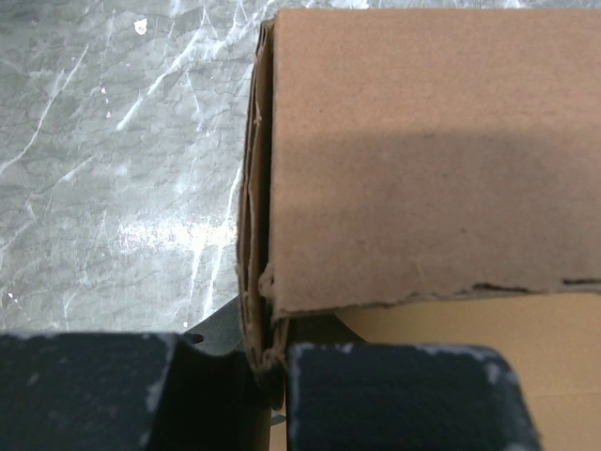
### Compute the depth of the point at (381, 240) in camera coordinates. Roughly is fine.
About 3 inches

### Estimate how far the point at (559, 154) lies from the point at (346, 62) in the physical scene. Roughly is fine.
About 2 inches

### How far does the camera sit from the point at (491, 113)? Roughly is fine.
About 3 inches

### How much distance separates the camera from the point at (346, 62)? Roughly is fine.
About 3 inches

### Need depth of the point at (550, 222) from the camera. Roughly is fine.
About 3 inches

